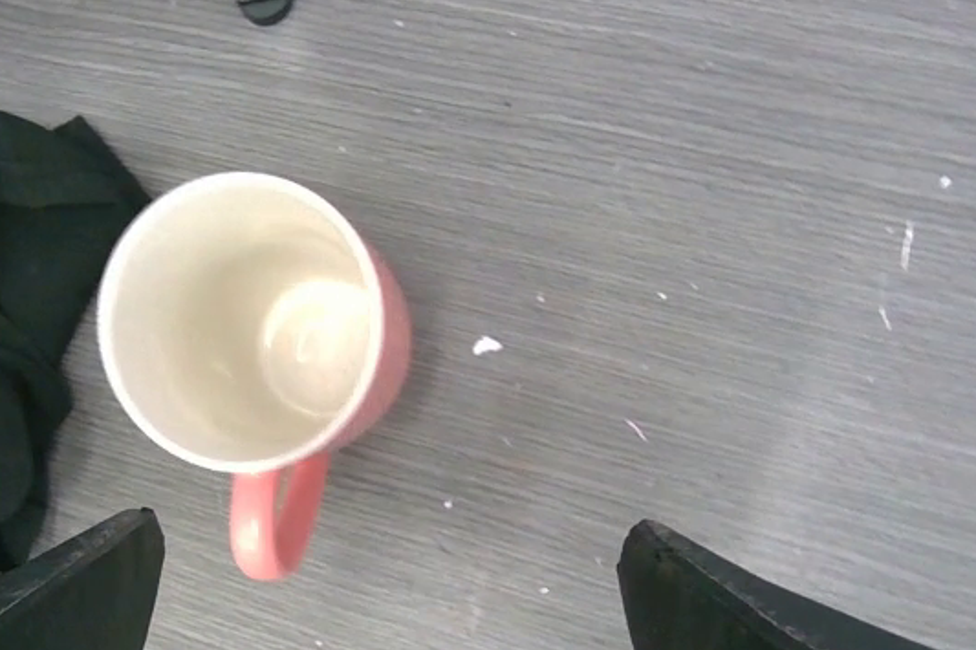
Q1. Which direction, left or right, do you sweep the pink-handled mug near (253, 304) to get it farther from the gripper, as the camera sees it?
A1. left

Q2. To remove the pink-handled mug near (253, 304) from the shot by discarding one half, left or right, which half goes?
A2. left

